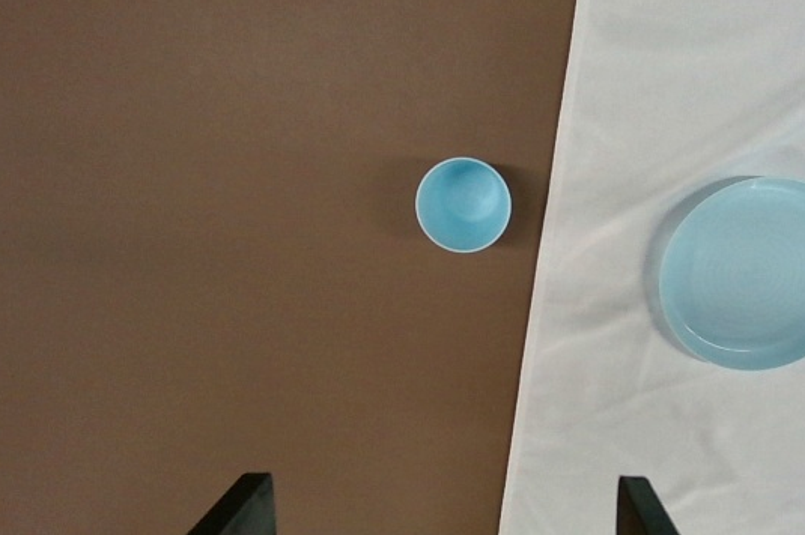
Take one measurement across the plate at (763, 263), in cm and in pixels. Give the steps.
Physical size ~ 18.4 cm
Edges: (761, 178), (761, 368)
Size in the image = 368 - 178 = 190 px
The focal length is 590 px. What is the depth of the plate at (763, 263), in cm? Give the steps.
Distance from the camera = focal length * physical size / size in the image = 590 * 18.4 / 190 = 57.1 cm
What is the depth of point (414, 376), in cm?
60.3
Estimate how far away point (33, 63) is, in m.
0.539
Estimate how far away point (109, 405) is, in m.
0.634
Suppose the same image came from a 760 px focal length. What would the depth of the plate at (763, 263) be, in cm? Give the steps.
Distance from the camera = focal length * physical size / size in the image = 760 * 18.4 / 190 = 73.6 cm
